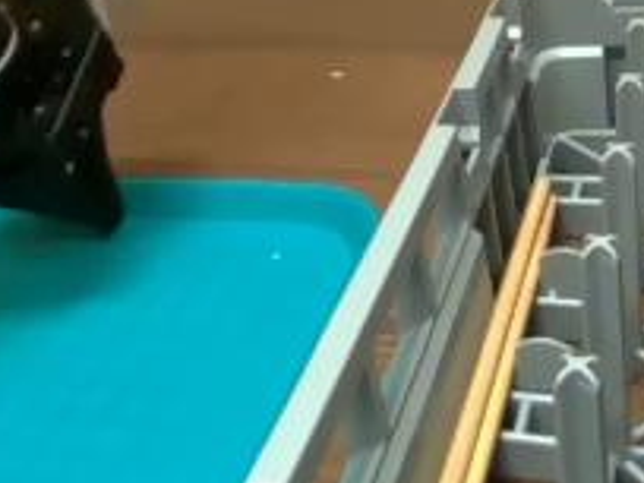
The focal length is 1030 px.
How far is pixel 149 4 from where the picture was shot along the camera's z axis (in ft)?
2.379

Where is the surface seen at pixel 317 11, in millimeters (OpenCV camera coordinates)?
(-3, -155, 676)

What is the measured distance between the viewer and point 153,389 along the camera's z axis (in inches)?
16.22

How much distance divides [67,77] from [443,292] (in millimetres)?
200

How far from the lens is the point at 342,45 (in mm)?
683

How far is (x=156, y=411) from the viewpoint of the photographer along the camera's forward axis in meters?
0.401

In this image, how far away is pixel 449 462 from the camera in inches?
12.27

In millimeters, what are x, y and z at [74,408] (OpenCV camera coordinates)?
(-96, 64, 411)

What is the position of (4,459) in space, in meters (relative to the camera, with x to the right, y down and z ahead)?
(-0.116, 0.079, 0.393)

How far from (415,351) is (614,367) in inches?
2.38

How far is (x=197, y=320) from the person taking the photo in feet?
1.462

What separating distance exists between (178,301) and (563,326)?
170mm

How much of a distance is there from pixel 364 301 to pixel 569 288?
0.151 m

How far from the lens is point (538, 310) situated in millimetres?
386

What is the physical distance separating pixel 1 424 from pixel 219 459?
0.310ft

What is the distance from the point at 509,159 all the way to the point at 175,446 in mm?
174

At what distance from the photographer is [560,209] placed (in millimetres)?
438

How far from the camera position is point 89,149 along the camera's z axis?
0.486 meters

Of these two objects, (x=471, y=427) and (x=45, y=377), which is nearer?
(x=471, y=427)
